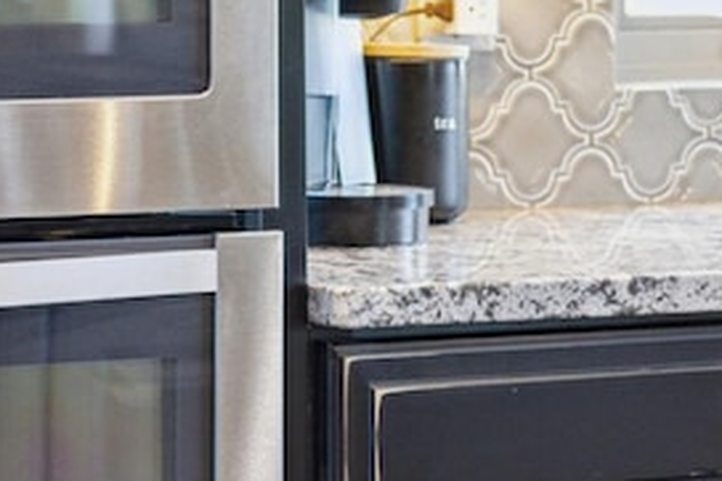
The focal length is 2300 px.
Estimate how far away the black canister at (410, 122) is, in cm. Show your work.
Edge pixels: (432, 43), (435, 224)
Physical span ≈ 19.3 cm
Span in the image = sqrt((435 - 432)^2 + (224 - 43)^2) = 181 px
Distance from the camera = focal length * physical span / span in the image = 2300 * 19.3 / 181 = 245.2 cm
